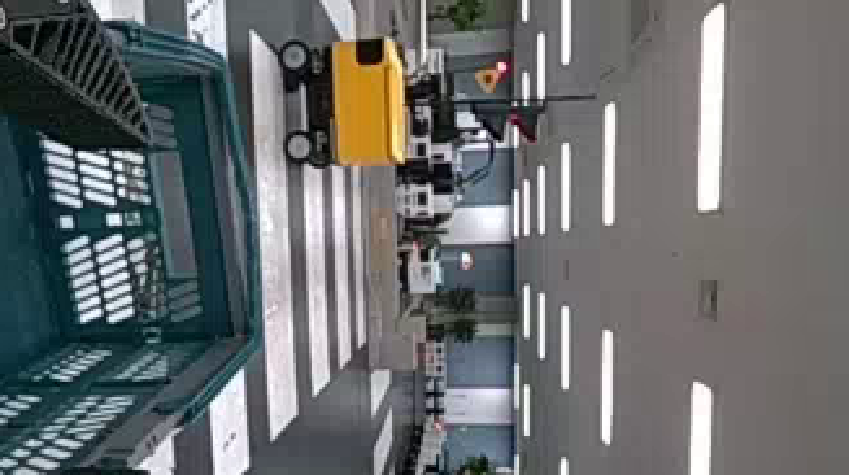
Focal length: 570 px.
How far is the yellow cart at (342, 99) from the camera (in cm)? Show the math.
Actual size: about 70.6 cm
Edges: (341, 43), (345, 165)
Size in pixels = sqrt((345 - 341)^2 + (165 - 43)^2) = 122 px
Distance from the camera = focal length * actual size / size in pixels = 570 * 70.6 / 122 = 329.9 cm
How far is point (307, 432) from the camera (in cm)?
390.6
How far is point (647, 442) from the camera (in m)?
4.86
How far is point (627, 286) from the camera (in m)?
5.43
